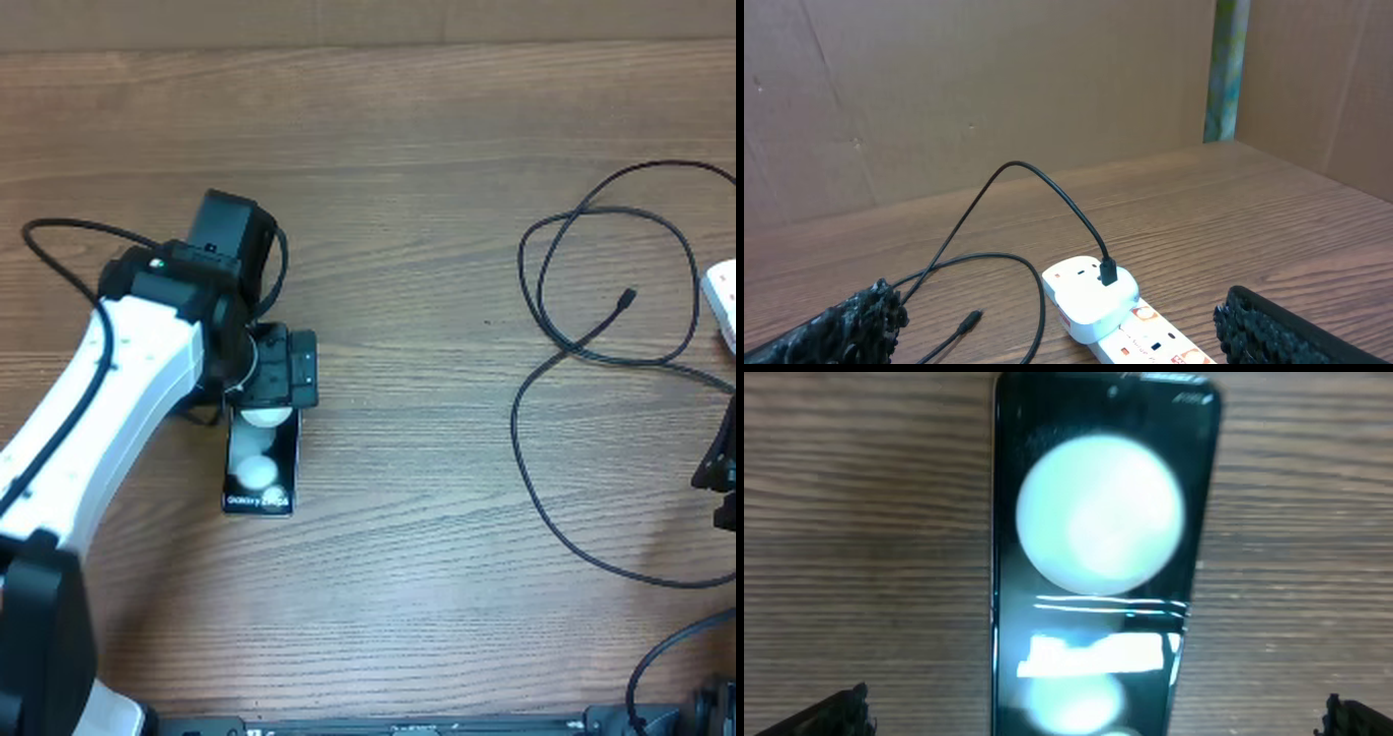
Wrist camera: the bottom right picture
fingers to the phone near <1101, 579> how far
=> The fingertips are 0.076 m from the phone near <1101, 579>.
